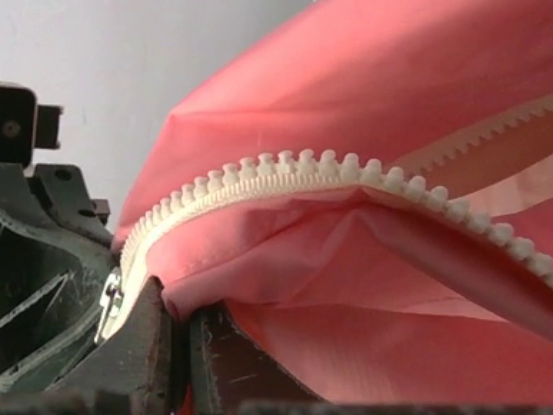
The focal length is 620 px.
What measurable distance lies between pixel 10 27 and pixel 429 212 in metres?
0.555

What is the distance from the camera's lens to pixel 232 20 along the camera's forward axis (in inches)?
24.26

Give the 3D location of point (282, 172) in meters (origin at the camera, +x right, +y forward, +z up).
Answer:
(0.001, 0.119, 0.007)

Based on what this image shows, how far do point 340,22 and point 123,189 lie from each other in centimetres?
50.8

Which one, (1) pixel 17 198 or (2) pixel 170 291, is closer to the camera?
(2) pixel 170 291

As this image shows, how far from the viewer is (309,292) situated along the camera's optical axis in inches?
5.32

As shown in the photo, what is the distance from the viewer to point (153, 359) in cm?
9.0

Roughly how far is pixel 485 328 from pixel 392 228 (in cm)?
5.8

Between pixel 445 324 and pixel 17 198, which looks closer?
pixel 445 324

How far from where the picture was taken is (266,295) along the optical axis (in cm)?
12.5

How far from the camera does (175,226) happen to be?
12.6cm

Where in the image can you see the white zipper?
[319,171]

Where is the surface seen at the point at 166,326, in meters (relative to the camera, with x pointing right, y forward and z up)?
(-0.020, 0.107, -0.021)

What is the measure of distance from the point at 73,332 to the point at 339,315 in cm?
9.4

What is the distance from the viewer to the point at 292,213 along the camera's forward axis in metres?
0.123

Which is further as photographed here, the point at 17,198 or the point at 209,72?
the point at 209,72

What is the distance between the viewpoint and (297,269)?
12.4 centimetres

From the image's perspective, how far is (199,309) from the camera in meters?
0.116
